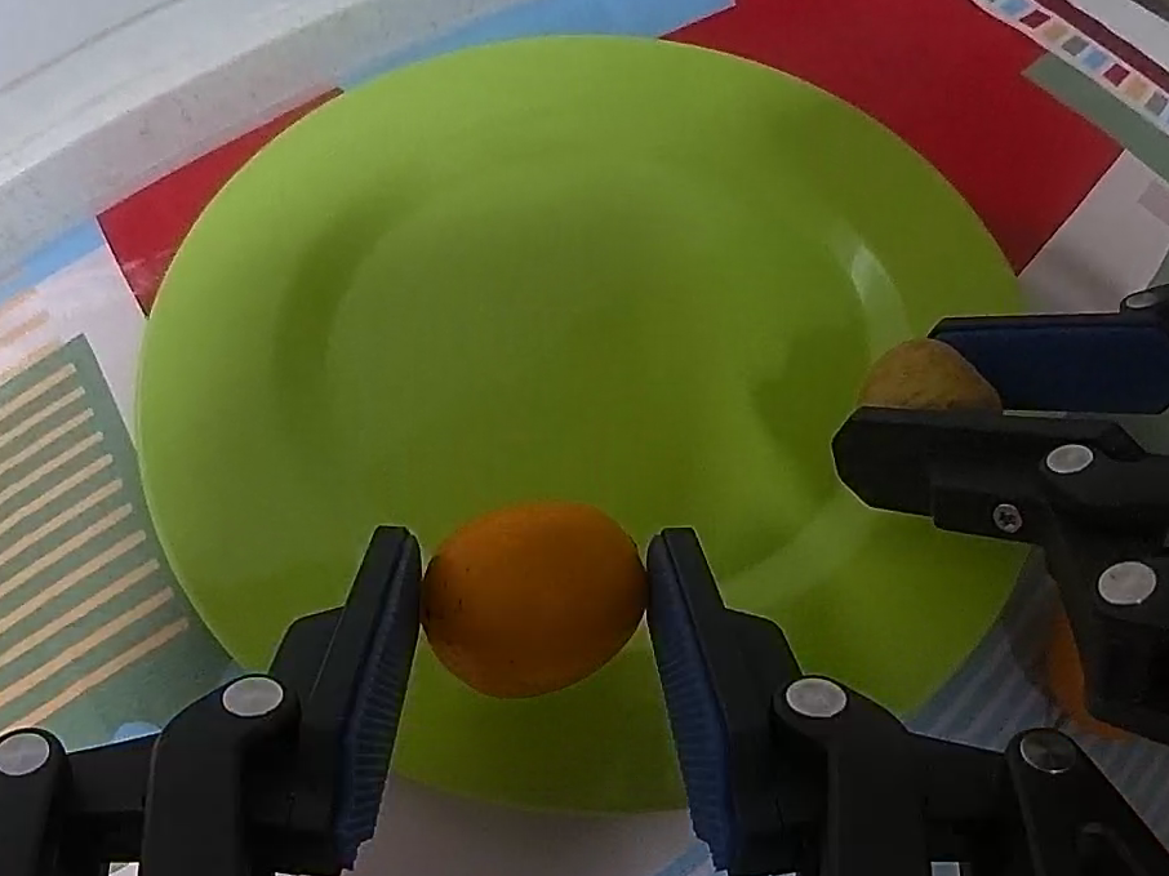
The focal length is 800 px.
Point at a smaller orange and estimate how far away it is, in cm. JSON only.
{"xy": [530, 592], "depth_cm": 10.6}
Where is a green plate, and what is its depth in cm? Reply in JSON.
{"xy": [617, 272], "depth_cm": 20.1}
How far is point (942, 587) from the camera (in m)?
0.137
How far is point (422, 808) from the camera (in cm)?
13.1
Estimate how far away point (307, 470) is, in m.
0.163
